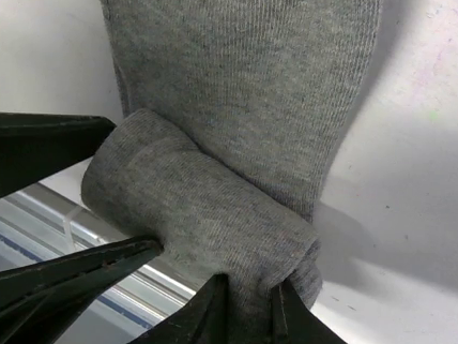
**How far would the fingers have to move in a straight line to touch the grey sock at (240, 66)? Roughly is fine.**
7 cm

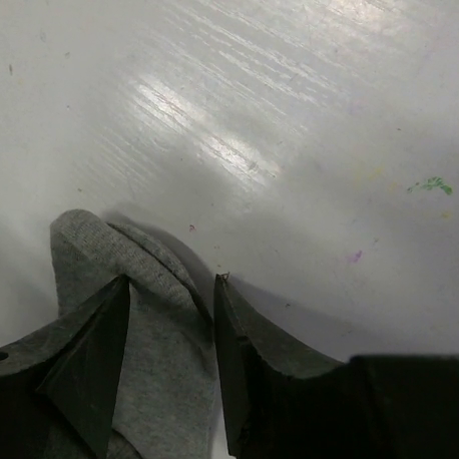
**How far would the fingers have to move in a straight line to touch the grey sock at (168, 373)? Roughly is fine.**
4 cm

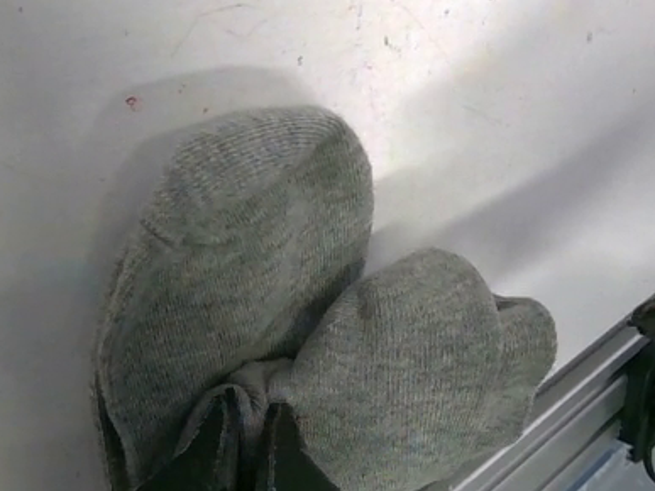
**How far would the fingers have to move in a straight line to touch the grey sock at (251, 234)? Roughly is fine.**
4 cm

